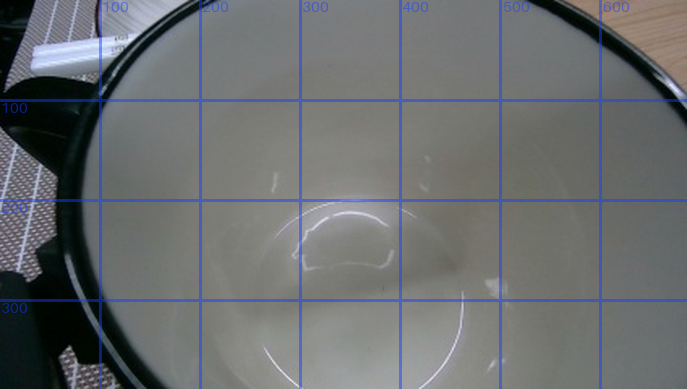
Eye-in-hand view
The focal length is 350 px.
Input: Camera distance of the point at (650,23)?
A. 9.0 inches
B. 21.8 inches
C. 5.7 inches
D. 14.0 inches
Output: A.
